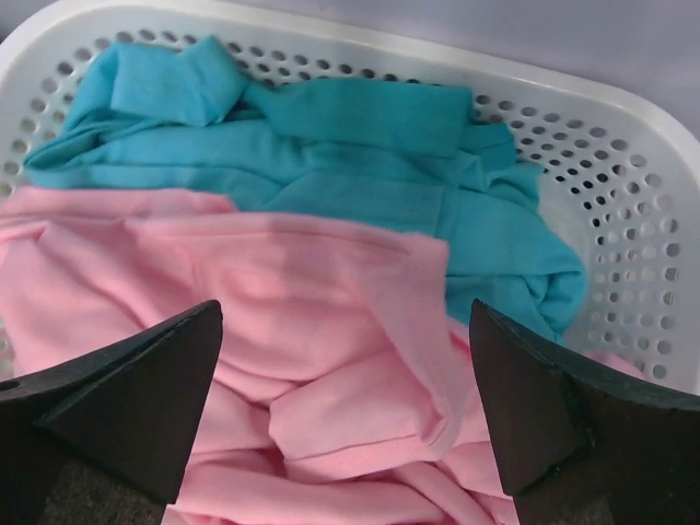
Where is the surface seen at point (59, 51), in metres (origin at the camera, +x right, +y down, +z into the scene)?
(-0.148, -0.103, 0.210)

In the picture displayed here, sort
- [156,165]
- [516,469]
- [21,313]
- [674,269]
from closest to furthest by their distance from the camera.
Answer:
1. [516,469]
2. [21,313]
3. [674,269]
4. [156,165]

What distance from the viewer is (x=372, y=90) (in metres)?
0.21

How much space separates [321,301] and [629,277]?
166 millimetres

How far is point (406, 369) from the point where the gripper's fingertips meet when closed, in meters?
0.05

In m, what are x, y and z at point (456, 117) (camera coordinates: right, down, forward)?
(0.046, -0.068, 0.204)

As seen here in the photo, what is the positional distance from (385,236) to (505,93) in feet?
0.31

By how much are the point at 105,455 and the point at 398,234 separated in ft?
0.43

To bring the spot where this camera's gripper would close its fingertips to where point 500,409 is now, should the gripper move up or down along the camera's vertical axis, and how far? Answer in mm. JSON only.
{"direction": "down", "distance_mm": 22}

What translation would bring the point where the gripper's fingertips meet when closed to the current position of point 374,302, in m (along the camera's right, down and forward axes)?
(0.012, -0.001, 0.030)

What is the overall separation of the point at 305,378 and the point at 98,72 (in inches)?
7.41

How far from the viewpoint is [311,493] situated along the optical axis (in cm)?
18.6

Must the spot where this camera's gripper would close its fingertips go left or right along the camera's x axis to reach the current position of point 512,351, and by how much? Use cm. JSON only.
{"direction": "right", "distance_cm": 4.3}

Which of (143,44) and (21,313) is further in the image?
(143,44)

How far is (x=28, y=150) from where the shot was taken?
220 mm

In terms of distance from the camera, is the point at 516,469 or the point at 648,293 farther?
the point at 648,293

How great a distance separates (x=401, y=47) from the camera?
0.20 meters

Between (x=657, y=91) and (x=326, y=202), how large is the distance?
0.16m

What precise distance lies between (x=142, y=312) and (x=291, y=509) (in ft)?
0.36

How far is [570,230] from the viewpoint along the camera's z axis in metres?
0.26

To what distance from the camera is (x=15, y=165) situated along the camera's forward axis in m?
0.22

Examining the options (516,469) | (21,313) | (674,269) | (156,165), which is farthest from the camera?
(156,165)

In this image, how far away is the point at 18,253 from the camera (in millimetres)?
187

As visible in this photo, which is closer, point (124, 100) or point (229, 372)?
point (229, 372)

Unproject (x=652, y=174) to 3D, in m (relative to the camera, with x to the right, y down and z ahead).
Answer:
(0.143, -0.042, 0.208)

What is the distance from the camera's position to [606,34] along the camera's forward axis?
17.0 cm

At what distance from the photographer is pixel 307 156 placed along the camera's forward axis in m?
0.23
